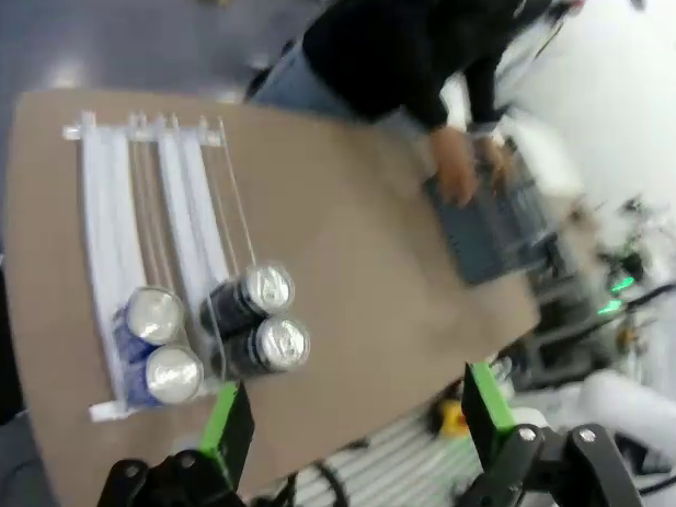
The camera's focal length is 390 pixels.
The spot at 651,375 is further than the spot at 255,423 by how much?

142.5 centimetres

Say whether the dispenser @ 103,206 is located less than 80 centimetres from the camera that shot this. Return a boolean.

true

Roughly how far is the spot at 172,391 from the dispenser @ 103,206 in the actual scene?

27.9 centimetres

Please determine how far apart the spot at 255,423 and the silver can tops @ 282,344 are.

17.2 centimetres

